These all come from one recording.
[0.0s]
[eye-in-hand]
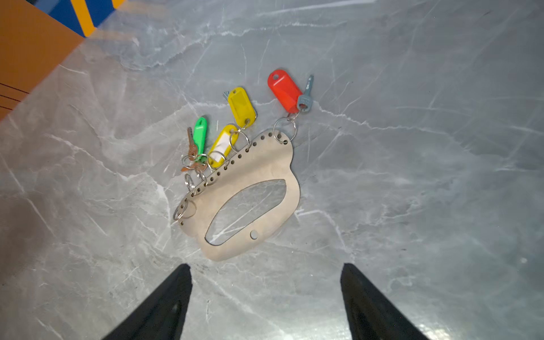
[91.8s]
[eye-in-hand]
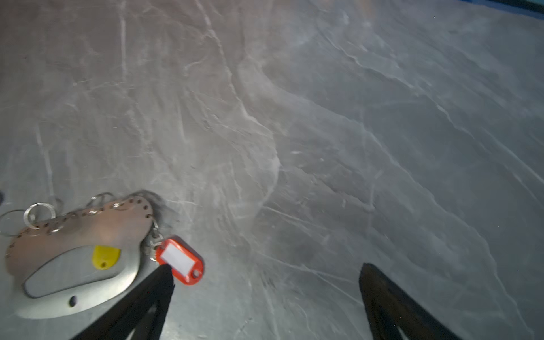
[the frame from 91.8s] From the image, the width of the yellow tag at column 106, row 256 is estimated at one inch.
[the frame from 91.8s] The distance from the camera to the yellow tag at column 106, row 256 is seven inches.
